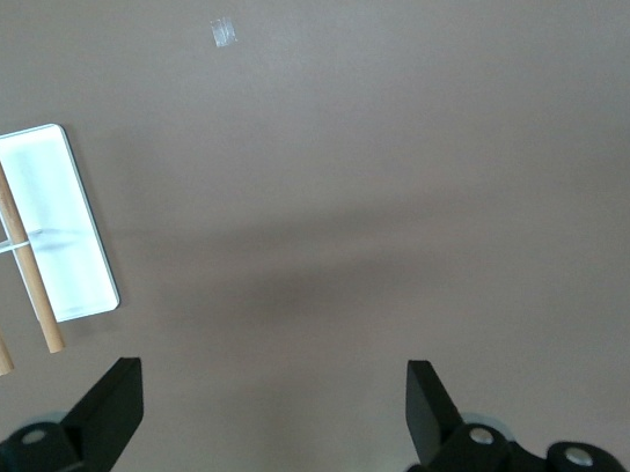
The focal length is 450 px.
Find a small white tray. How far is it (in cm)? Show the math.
Position in the image: (37, 160)
Opposite edges: (26, 130), (90, 313)
Span in the image = sqrt((90 - 26)^2 + (313 - 130)^2) = 194 px
Physical span: about 24.0 cm
Depth = focal length * physical span / span in the image = 450 * 24.0 / 194 = 55.7 cm
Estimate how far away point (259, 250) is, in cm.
56.4
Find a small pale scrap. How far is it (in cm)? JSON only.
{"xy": [225, 37], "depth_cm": 51.7}
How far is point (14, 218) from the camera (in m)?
0.446
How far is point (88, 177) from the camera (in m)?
0.544
